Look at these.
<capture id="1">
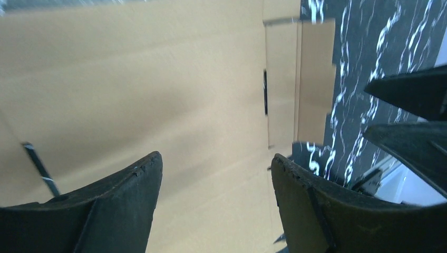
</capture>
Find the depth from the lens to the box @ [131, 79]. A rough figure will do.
The box @ [131, 79] lies at roughly 0.16 metres from the camera.
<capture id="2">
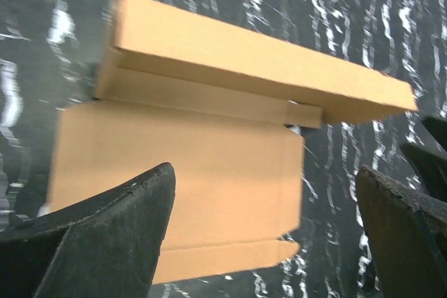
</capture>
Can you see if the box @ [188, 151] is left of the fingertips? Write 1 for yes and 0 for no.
1
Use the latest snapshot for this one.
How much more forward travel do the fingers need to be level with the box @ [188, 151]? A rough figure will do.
Along the tool axis, the box @ [188, 151] sits beyond the tool tip by 0.09 metres.
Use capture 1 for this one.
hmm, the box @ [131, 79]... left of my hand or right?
The lateral correction needed for the box @ [131, 79] is to the left.
